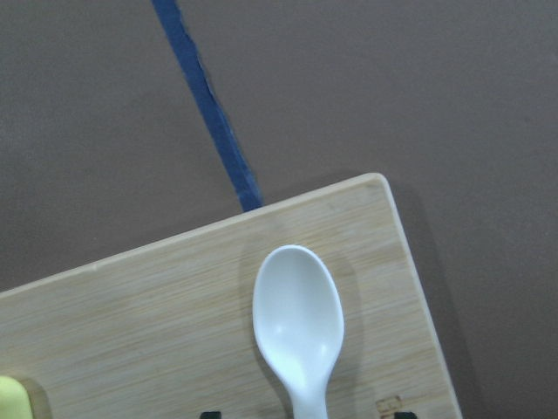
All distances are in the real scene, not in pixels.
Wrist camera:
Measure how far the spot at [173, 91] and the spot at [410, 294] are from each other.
~13 centimetres

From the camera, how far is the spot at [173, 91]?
~17 centimetres

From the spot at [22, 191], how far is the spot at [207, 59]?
~10 centimetres

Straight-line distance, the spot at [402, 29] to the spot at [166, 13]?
~10 centimetres

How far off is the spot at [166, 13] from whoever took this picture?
~17 centimetres

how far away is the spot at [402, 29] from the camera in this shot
~17 centimetres

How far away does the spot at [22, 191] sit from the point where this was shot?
~18 centimetres

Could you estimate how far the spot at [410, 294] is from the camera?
~16 centimetres

